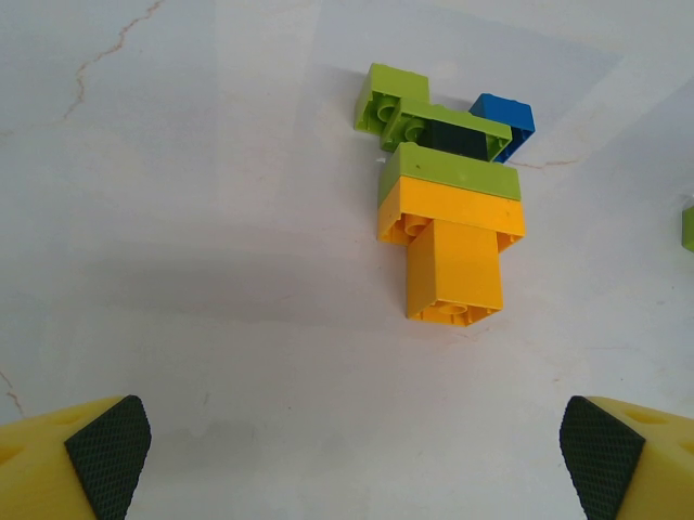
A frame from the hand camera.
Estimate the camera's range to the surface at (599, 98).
Its depth is about 31.0 cm.
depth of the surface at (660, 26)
That's 37.6 cm.
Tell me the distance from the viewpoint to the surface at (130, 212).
Looks like 18.5 cm.
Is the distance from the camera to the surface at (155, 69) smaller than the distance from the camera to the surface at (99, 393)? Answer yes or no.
No.
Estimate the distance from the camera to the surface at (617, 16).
It's roughly 36.3 cm from the lens.
